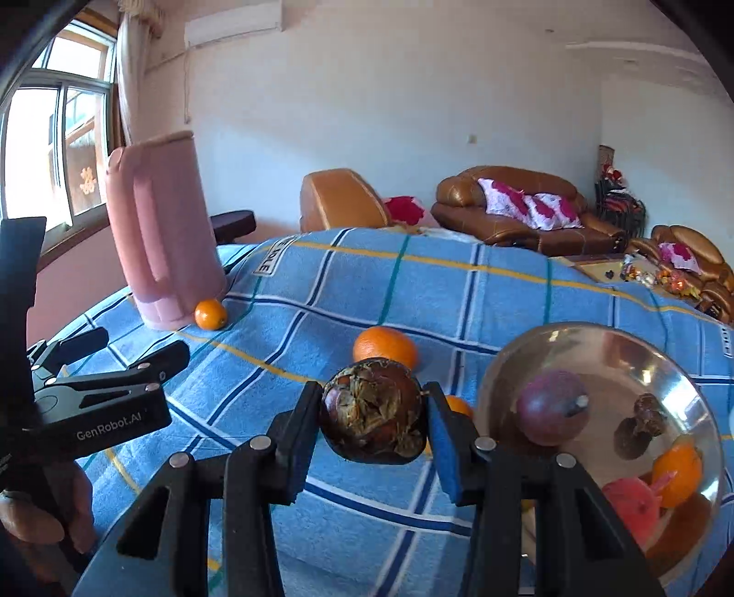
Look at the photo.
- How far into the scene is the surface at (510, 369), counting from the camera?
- ~0.6 feet
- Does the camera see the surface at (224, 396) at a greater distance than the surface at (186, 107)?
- No
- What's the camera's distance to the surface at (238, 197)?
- ~6.5 feet
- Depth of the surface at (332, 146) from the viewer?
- ~6.5 feet
